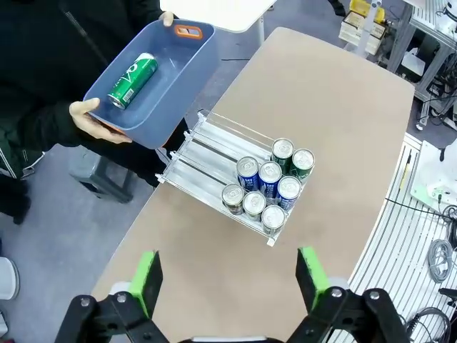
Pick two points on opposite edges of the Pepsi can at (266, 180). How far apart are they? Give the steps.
Actual size ~ 4.1 cm
Edges: (260, 180), (278, 180)
Size in pixels = 278 - 260 = 18 px
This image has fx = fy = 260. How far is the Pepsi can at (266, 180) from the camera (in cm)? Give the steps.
Depth = focal length * actual size / size in pixels = 260 * 4.1 / 18 = 59.2 cm
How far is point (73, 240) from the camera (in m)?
1.648
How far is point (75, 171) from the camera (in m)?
1.365
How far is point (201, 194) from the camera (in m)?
0.713
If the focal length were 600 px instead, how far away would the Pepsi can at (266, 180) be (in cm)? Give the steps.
Depth = focal length * actual size / size in pixels = 600 * 4.1 / 18 = 136.7 cm
